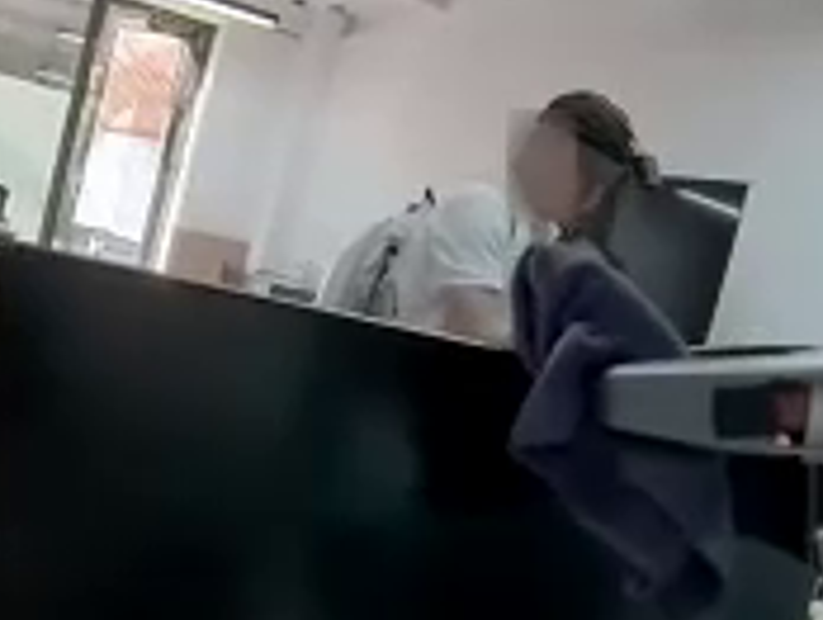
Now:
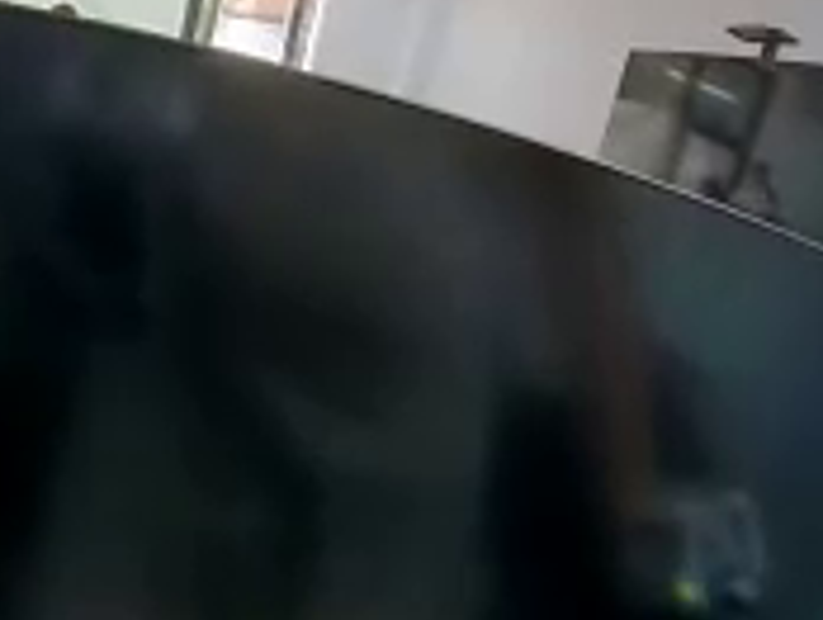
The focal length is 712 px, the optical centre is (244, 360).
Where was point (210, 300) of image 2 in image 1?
[279, 506]
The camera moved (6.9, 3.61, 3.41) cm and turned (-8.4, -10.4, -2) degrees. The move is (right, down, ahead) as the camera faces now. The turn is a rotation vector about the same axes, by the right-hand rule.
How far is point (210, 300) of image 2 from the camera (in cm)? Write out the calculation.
Same point in image 1: (279, 506)
Lens distortion: small
Without the rotation = (279, 506) rotated by (8.4, 10.4, 2) degrees = (406, 405)
Disparity in x = 406 − 210 = 196 px
Pixels from centre = 406 − 244 = 162 px
Depth = (focal length × move right − pixels from centre × move ahead) / disparity = (712 × 6.9 − 162 × 3.41) / 196 = (4912.8 − 552.42) / 196 = 4360.38 / 196 = 22.2 cm
